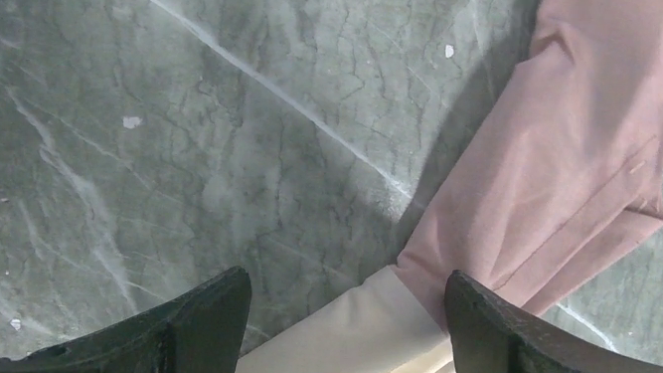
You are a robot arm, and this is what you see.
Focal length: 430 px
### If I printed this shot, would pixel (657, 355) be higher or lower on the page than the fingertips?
lower

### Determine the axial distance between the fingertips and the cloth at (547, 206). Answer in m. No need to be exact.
0.03 meters

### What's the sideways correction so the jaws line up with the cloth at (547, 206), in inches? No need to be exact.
3 inches to the right

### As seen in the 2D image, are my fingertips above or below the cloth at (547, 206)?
below

